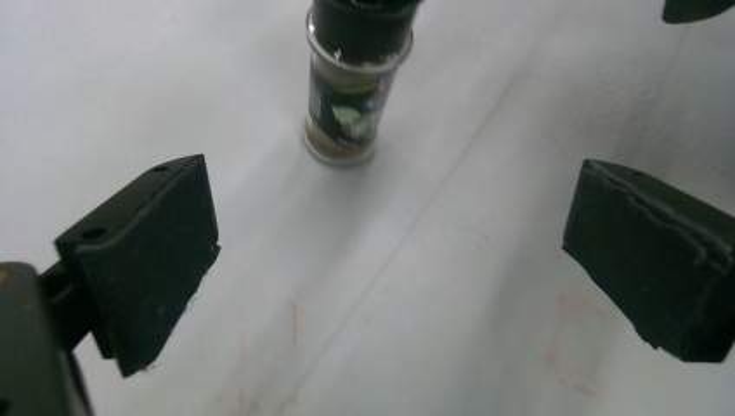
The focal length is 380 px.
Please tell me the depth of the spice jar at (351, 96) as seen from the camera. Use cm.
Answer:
15.5 centimeters
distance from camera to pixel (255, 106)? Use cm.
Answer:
21.4 centimeters
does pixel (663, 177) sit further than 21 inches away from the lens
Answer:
no
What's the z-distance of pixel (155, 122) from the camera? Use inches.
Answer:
7.8 inches
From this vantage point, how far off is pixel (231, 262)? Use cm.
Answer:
17.6 centimeters
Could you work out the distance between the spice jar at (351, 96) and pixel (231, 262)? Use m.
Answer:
0.094 meters
